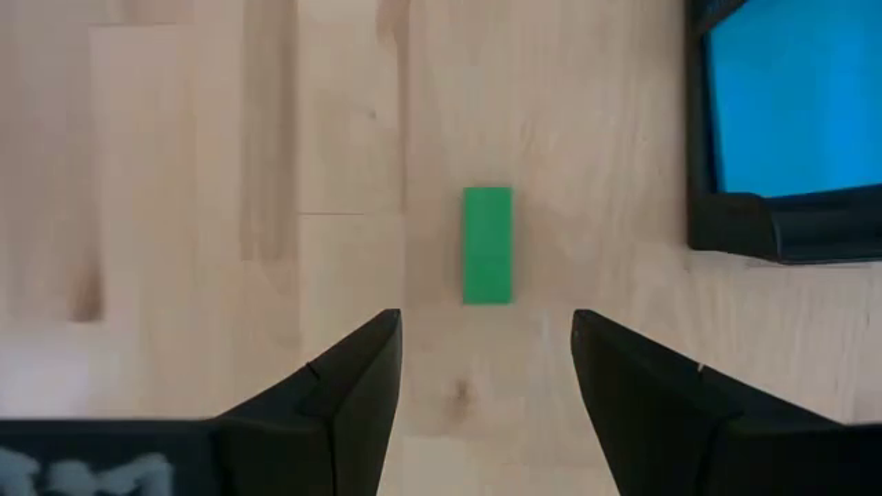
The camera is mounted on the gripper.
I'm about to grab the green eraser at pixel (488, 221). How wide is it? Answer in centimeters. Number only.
2.0
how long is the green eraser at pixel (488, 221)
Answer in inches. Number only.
1.9
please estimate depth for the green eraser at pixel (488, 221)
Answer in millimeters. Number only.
183
